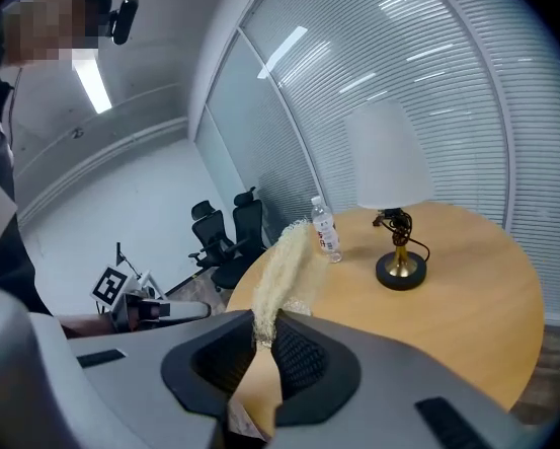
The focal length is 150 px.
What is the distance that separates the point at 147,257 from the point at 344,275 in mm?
3148

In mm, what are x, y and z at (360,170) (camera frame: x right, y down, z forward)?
(152, -103, 272)

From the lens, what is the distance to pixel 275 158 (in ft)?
4.32

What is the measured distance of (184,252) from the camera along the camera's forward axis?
8.488 feet

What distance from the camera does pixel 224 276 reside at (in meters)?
1.40

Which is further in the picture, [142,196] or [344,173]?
[142,196]

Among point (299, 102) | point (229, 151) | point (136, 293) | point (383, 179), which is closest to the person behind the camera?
point (136, 293)

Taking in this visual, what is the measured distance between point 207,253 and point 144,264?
155.3cm

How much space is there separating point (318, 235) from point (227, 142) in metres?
1.85

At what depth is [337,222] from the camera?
2.627 feet

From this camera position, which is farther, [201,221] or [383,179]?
[201,221]

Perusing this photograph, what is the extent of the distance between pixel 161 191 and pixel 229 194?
131.6 centimetres

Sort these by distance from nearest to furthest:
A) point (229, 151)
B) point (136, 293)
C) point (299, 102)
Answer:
point (136, 293) → point (299, 102) → point (229, 151)

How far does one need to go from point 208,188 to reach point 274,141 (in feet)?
6.99

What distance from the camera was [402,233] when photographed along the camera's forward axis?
299 millimetres

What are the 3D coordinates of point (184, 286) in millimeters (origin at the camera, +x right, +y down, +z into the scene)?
(-1837, 1186, 2507)

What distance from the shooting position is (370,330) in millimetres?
250

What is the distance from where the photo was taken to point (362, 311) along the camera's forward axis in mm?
300

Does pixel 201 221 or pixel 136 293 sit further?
pixel 201 221

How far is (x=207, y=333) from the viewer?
6.1 cm

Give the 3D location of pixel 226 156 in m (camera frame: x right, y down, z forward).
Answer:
(-0.726, -0.949, 1.967)

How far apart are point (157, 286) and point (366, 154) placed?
2446 millimetres

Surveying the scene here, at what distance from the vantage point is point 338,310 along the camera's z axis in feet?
1.08
